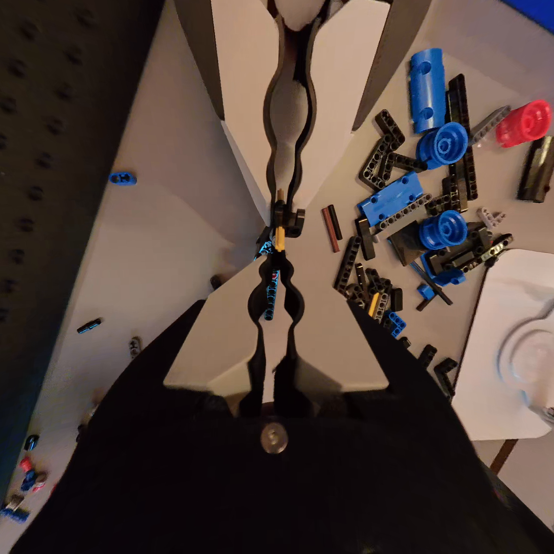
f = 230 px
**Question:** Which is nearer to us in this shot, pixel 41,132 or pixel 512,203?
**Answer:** Pixel 41,132, I think.

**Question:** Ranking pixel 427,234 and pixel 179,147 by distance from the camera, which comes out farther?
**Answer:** Pixel 427,234 is the more distant one.

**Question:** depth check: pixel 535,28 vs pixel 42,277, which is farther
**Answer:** Pixel 535,28 lies farther out.

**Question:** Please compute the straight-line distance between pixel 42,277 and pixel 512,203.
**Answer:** Just about 0.408 m.

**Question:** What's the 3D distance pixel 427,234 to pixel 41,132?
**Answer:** Approximately 0.291 m.

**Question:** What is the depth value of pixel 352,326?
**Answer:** Close to 0.082 m.

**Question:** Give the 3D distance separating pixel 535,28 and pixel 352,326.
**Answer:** Somewhere around 0.328 m.

